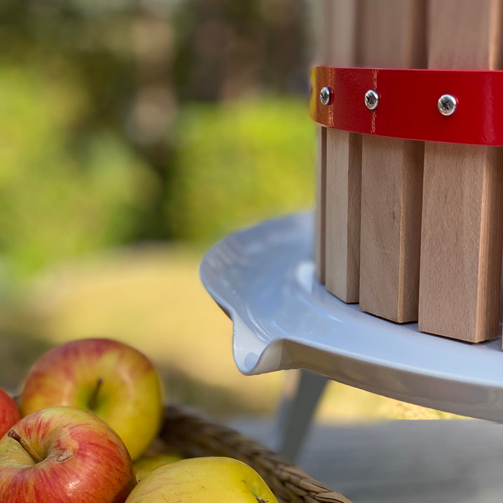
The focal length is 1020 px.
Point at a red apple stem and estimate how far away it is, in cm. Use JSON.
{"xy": [24, 445], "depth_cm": 49.0}
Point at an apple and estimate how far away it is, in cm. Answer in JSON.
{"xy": [99, 388], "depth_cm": 58.0}
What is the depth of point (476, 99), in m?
0.440
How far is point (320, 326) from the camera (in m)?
0.486
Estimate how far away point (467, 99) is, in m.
0.441
